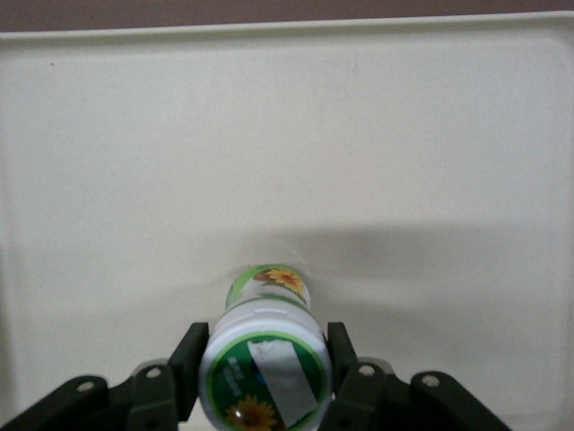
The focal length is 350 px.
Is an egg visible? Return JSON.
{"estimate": false}
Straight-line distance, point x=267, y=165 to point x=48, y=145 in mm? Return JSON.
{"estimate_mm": 134}
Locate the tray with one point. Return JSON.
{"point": [270, 135]}
